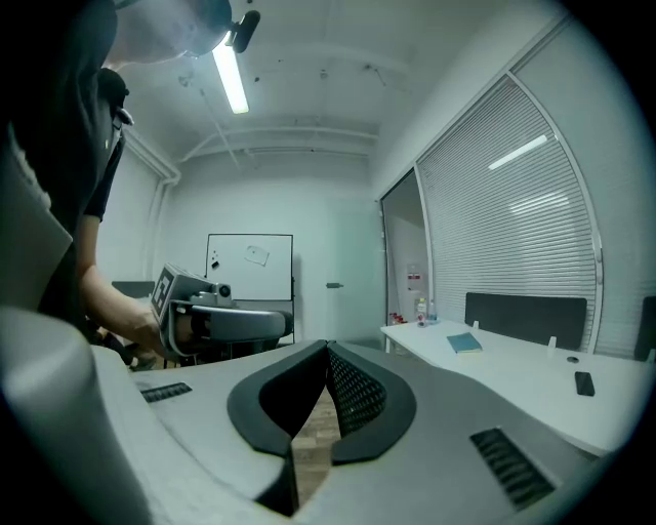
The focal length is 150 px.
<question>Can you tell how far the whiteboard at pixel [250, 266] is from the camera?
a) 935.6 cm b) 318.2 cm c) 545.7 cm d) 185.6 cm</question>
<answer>d)</answer>
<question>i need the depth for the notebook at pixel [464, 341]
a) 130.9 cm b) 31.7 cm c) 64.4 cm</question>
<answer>c)</answer>
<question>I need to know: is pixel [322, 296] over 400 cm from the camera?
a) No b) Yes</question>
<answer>a)</answer>
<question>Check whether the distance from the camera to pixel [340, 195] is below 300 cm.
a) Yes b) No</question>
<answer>a)</answer>
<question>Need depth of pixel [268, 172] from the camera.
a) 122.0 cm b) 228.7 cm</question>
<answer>b)</answer>
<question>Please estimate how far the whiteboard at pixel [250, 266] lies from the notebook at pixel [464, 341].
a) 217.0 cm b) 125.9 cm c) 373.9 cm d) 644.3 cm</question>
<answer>a)</answer>
